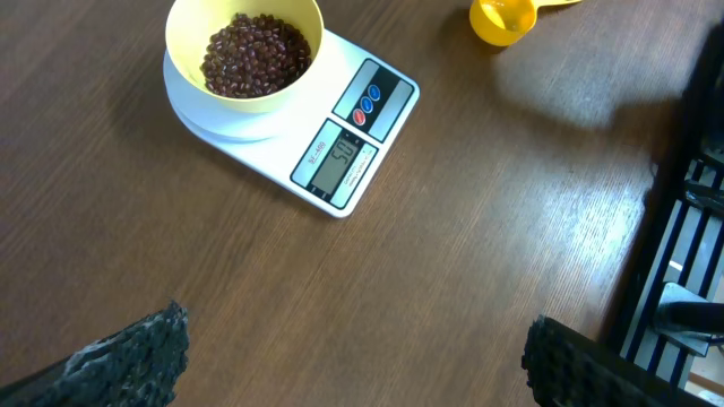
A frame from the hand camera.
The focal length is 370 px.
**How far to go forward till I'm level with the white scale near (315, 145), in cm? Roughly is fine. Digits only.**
25

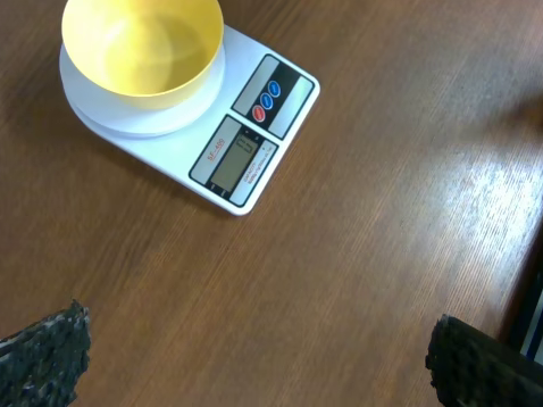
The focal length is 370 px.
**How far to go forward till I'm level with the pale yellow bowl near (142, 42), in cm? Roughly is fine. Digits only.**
28

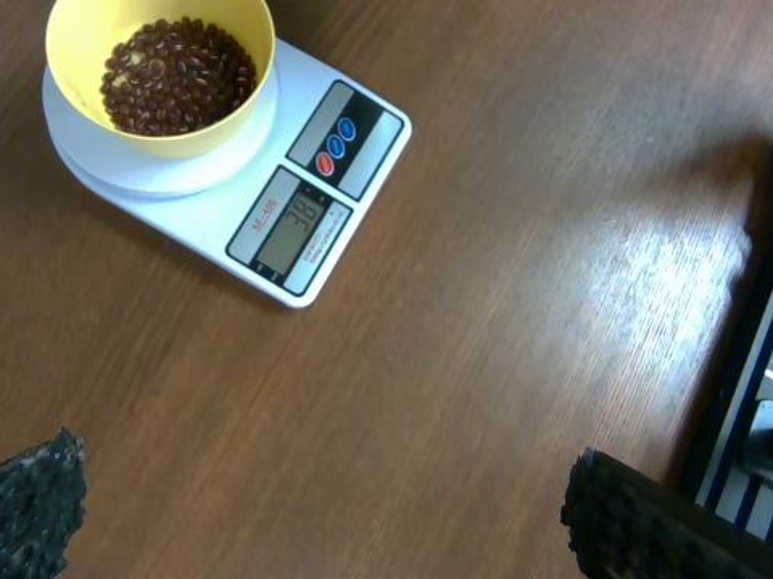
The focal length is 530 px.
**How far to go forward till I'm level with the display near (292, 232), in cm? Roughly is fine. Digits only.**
24

